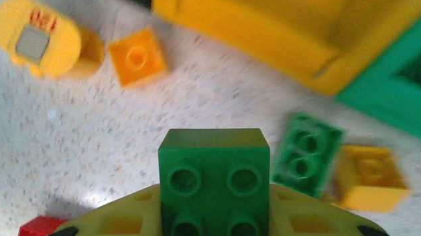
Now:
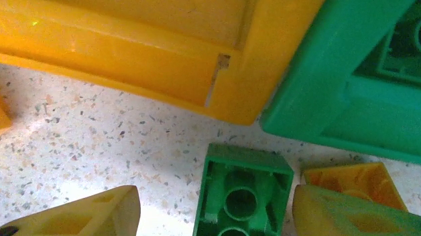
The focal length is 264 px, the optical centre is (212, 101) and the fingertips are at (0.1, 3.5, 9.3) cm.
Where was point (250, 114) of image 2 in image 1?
[337, 88]
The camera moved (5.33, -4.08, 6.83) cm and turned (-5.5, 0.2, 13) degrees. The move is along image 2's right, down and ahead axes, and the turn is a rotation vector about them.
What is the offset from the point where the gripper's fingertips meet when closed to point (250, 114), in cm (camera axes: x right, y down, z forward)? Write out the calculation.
In image 1: (337, 88)
Lens distortion: small
Without the rotation = (337, 88) rotated by (5.5, -0.2, -13) degrees = (329, 34)
Shift in y = 34 − 114 = -80 px
Pixels from centre = 34 − 101 = -67 px
Depth = (focal length × move down − pixels from centre × move ahead) / shift = (264 × (-4.08) − (-67) × 6.83) / (-80) = (-1077.12 − (-457.61)) / (-80) = -619.51 / (-80) = 7.7 cm
Right of the camera = (x − centre x) × depth / focal length = (250 − 212) × 7.7 / 264 = 1.1 cm
Down from the camera = (y − centre y) × depth / focal length = (114 − 101) × 7.7 / 264 = 0.4 cm
Offset = (right, down, depth) − fingertips = (1.1, 0.4, 7.7) − (0.1, 3.5, 9.3) = (1.0, -3.1, -1.6) cm
Between the fingers? no
